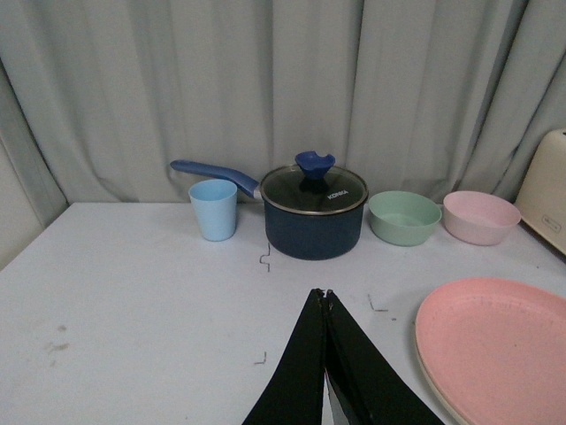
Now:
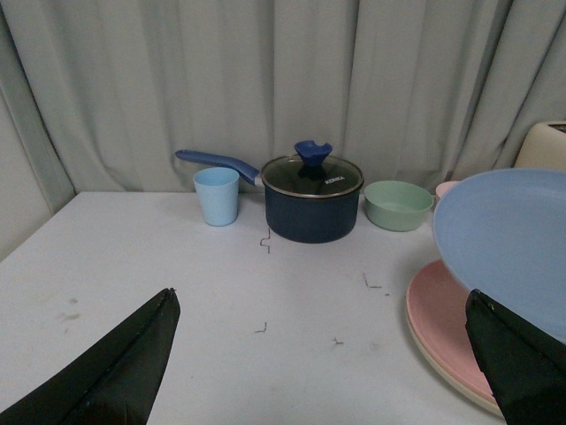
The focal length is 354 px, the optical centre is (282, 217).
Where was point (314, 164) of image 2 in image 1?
[316, 177]
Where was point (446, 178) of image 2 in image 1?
[454, 187]
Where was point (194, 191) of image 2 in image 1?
[190, 203]
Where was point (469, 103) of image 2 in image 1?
[479, 110]
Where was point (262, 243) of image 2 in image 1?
[261, 261]
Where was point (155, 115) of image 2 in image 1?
[148, 125]
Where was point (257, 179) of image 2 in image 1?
[256, 192]
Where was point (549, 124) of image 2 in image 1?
[564, 132]
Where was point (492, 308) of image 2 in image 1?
on the gripper
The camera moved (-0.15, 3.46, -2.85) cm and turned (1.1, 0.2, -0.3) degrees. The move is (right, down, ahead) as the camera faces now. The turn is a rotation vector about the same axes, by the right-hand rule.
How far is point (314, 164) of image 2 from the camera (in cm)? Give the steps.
Match in image 1: (316, 177)
Lens distortion: small
With the camera's turn undone = (316, 177) rotated by (-1.1, -0.2, 0.3) degrees = (315, 184)
Disparity in y = 184 − 164 = 20 px
Pixels from centre = 184 − 217 = -33 px
Depth = (focal length × move down − pixels from centre × move ahead) / disparity = (354 × 3.46 − (-33) × (-2.85)) / 20 = (1224.84 − 94.05) / 20 = 1130.79 / 20 = 56.5 cm
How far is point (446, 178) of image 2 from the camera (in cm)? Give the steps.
Match in image 1: (454, 187)
Lens distortion: small
With the camera's turn undone = (454, 187) rotated by (-1.1, -0.2, 0.3) degrees = (452, 195)
Disparity in y = 195 − 178 = 17 px
Pixels from centre = 195 − 217 = -22 px
Depth = (focal length × move down − pixels from centre × move ahead) / disparity = (354 × 3.46 − (-22) × (-2.85)) / 17 = (1224.84 − 62.7) / 17 = 1162.14 / 17 = 68.4 cm
